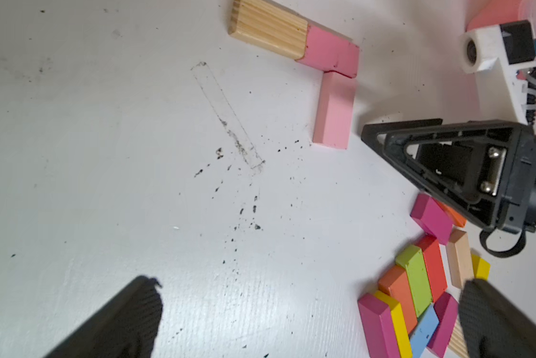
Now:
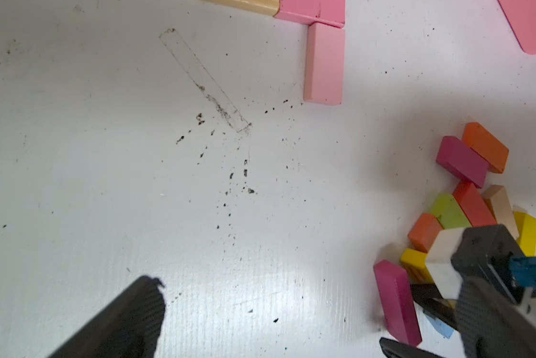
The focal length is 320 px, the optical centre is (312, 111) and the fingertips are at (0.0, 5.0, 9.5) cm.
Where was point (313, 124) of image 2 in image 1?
[319, 165]
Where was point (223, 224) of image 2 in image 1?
[229, 259]
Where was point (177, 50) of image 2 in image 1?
[206, 83]
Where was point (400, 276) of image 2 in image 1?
[382, 310]
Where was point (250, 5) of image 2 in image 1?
[278, 49]
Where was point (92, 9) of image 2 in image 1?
[130, 35]
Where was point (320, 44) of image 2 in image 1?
[333, 92]
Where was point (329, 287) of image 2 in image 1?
[315, 323]
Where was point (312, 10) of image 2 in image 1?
[331, 59]
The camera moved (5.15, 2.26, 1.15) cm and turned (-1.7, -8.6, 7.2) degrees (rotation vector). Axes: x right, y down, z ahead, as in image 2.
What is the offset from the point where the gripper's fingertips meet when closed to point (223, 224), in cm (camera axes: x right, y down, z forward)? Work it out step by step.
In image 1: (229, 259)
Lens distortion: small
With the camera's turn undone = (229, 259) rotated by (1.7, 8.6, -7.2) degrees = (297, 250)
Disparity in x = 297 - 223 = 74 px
Pixels from centre = 297 - 312 = -15 px
Depth = (focal length * move right - pixels from centre * move ahead) / disparity = (320 * 5.15 - (-15) * 1.15) / 74 = (1648 - (-17.25)) / 74 = 1665.25 / 74 = 22.5 cm
Right of the camera ≈ -6.2 cm
Down from the camera ≈ 7.4 cm
From the fingertips = (right, down, depth) - fingertips = (-6.2, 7.4, 22.5) - (0.0, 5.0, 9.5) = (-6.2, 2.4, 13.0) cm
If I closed now, would that point be between the fingertips? no
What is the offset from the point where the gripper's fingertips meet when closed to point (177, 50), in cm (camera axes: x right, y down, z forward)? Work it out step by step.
In image 1: (206, 83)
Lens distortion: small
With the camera's turn undone = (206, 83) rotated by (1.7, 8.6, -7.2) degrees = (254, 85)
Disparity in x = 254 - 177 = 77 px
Pixels from centre = 254 - 312 = -58 px
Depth = (focal length * move right - pixels from centre * move ahead) / disparity = (320 * 5.15 - (-58) * 1.15) / 77 = (1648 - (-66.7)) / 77 = 1714.7 / 77 = 22.3 cm
Right of the camera ≈ -9.4 cm
Down from the camera ≈ -4.0 cm
From the fingertips = (right, down, depth) - fingertips = (-9.4, -4.0, 22.3) - (0.0, 5.0, 9.5) = (-9.4, -9.0, 12.8) cm
If I closed now, would that point be between the fingertips? no
